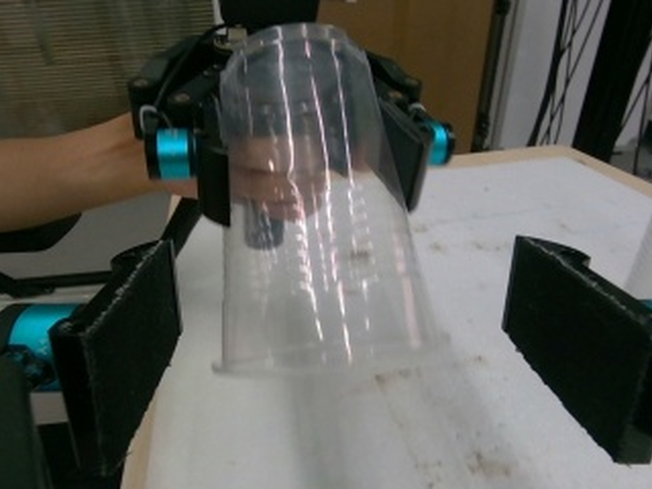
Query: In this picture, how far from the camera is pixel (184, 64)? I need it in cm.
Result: The camera is 16.4 centimetres from pixel (184, 64).
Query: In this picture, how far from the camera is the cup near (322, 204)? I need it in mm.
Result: That's 106 millimetres.
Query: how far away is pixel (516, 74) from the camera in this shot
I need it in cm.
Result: 193.3 centimetres.
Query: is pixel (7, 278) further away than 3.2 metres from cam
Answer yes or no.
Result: no
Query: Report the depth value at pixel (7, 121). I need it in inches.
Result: Looks like 72.9 inches.
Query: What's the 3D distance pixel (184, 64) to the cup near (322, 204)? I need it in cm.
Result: They're about 9.9 centimetres apart.
